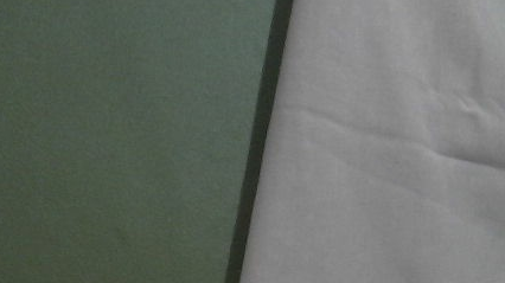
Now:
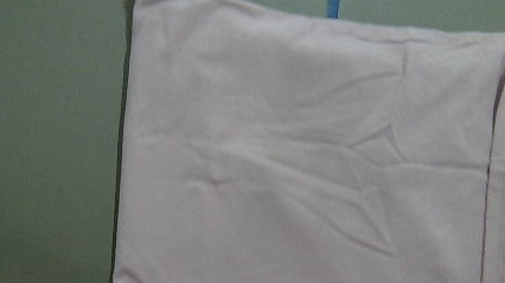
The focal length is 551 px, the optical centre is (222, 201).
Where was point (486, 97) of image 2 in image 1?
out of view
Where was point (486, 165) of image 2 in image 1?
out of view
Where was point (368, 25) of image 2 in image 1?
out of view
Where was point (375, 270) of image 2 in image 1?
out of view
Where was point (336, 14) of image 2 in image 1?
out of view
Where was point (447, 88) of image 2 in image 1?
out of view
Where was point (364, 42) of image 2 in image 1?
out of view
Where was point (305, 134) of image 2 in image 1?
out of view
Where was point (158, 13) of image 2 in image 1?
out of view
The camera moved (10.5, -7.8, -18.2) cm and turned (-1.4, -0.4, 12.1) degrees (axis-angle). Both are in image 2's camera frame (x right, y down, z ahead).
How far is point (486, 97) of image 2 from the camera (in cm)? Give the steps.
Same point in image 1: out of view, so can't triangulate
Estimated depth ≈ 43.6 cm
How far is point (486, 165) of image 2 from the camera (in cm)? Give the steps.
Same point in image 1: out of view, so can't triangulate
Estimated depth ≈ 42.8 cm
